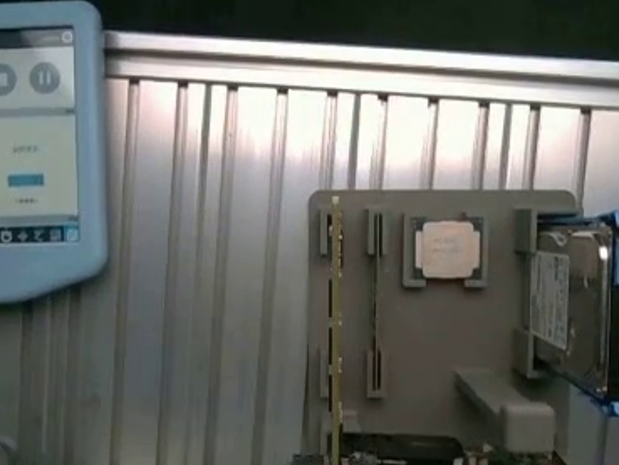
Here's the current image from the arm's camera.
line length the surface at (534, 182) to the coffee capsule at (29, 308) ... not in view
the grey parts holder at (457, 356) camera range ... 20.7 in
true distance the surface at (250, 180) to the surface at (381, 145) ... 4.3 in
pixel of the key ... not visible
